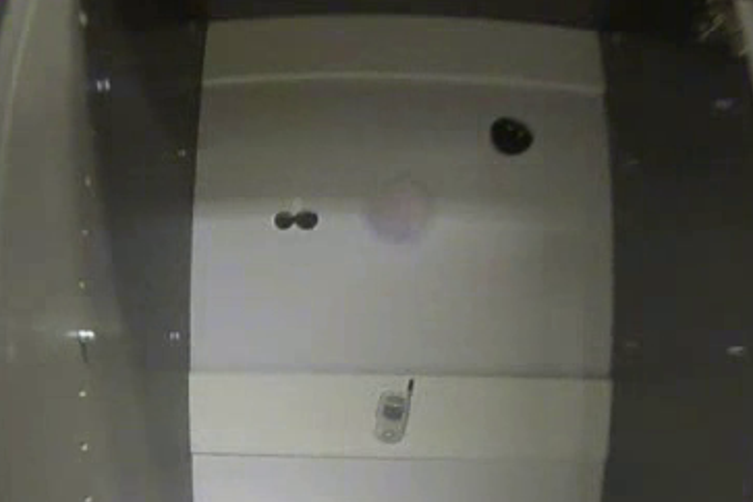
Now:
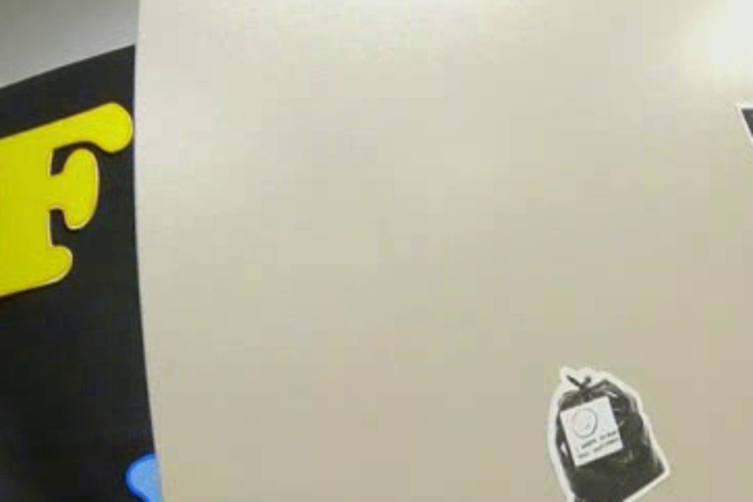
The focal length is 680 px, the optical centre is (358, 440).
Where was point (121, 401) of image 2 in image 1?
out of view
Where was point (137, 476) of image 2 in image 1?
out of view
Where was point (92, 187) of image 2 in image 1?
out of view
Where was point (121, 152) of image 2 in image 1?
out of view
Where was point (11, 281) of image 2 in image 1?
out of view
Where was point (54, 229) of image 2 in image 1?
out of view
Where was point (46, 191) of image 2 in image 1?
out of view
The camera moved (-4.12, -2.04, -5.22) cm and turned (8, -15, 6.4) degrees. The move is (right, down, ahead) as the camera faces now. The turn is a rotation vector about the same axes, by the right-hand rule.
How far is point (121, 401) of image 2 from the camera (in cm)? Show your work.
Match in image 1: out of view, so can't triangulate
Estimated depth ≈ 79.7 cm
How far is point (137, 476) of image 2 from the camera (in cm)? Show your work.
Match in image 1: out of view, so can't triangulate
Estimated depth ≈ 77.7 cm
